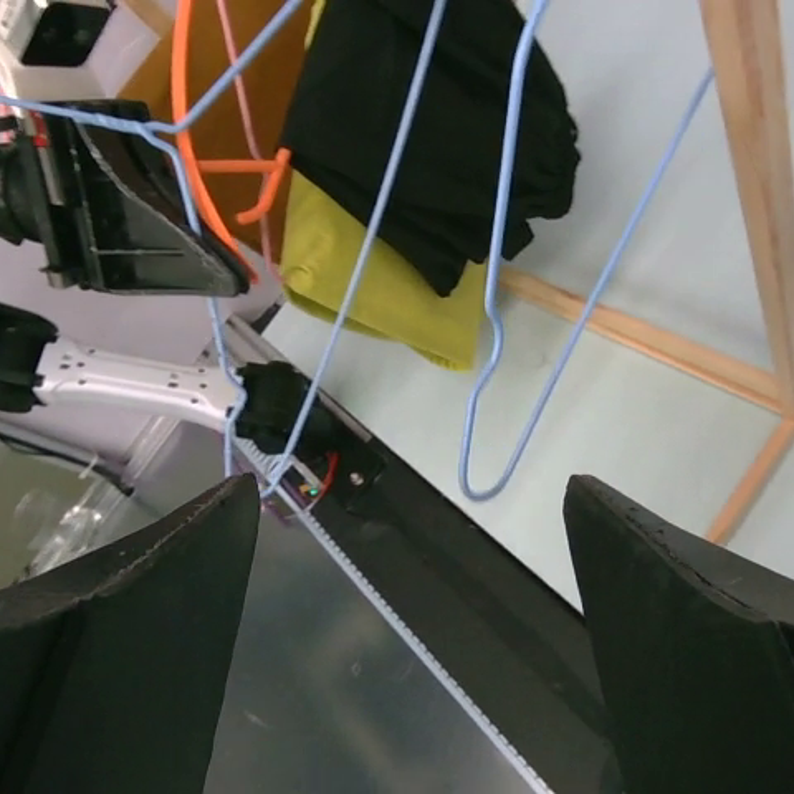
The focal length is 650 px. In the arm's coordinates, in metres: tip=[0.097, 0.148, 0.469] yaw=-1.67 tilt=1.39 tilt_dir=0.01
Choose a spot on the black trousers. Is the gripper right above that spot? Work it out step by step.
Black trousers: at (427, 133)
Spot straight below the gripper: (708, 651)
Error right in the image ≈ -0.084 m
Error up in the image ≈ 0.328 m
Image right, in the arm's axes = (cos(yaw), sin(yaw)) = (cos(-1.67), sin(-1.67)) = (-0.099, -0.995)
Image up, in the arm's axes = (-sin(yaw), cos(yaw)) = (0.995, -0.099)
Move = error right × image right + error up × image up = -0.084 × (-0.099, -0.995) + 0.328 × (0.995, -0.099) = (0.335, 0.051) m
New position = tip + move = (0.097, 0.148) + (0.335, 0.051) = (0.432, 0.199) m
Length of the move = √(0.335² + 0.051²) = 0.339 m
Lined up (within 0.02 m)? 0.339 ≥ 0.02, so no
